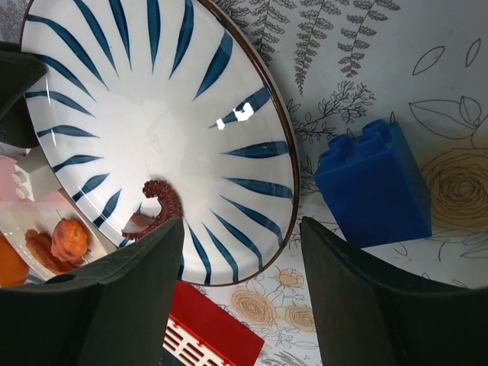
1. With the camera's leftward direction counted as positive, is the sideways correction the gripper needs to line up with the blue block at pixel (368, 178) negative or positive?
negative
2. Gust hitting the plate at pixel (155, 91) on its outward-facing side: would it move right or left in the photo?
right
